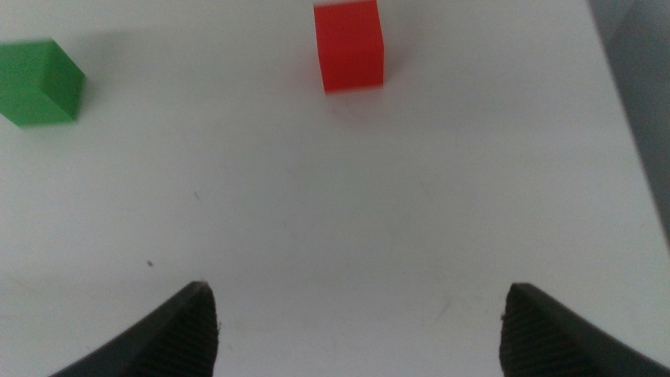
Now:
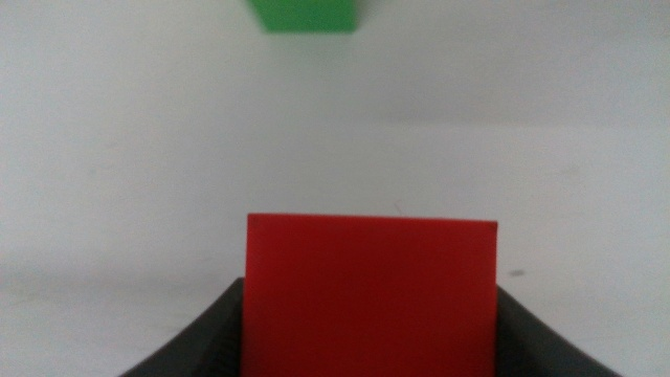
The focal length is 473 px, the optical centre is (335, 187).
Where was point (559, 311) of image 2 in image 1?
[170, 277]
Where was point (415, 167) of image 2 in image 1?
[87, 189]
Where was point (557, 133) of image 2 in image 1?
[180, 163]
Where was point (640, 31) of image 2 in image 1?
[235, 102]
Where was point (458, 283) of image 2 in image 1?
moved
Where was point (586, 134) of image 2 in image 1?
[198, 163]
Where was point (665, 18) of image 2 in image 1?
[251, 94]
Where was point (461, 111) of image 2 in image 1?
[121, 153]
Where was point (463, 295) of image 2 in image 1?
moved
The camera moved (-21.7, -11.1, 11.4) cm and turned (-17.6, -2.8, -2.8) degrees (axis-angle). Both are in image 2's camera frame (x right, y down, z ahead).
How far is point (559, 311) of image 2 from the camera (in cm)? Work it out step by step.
In image 1: (170, 277)
Lens distortion: small
With the camera's turn undone = (170, 277) rotated by (17.6, 2.8, 2.8) degrees = (196, 123)
Disparity in x = 196 − 559 = -363 px
Pixels from centre = 196 − 335 = -139 px
Depth = (focal length × move right − pixels from centre × move ahead) ÷ disparity = (473 × (-21.7) − (-139) × 11.4) ÷ (-363) = (-10264.1 − (-1584.6)) ÷ (-363) = -8679.5 ÷ (-363) = 23.9 cm
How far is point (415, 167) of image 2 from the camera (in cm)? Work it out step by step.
In image 1: (87, 189)
Lens distortion: small
With the camera's turn undone = (87, 189) rotated by (17.6, 2.8, 2.8) degrees = (108, 29)
Disparity in x = 108 − 415 = -307 px
Pixels from centre = 108 − 335 = -227 px
Depth = (focal length × move right − pixels from centre × move ahead) ÷ disparity = (473 × (-21.7) − (-227) × 11.4) ÷ (-307) = (-10264.1 − (-2587.8)) ÷ (-307) = -7676.3 ÷ (-307) = 25.0 cm
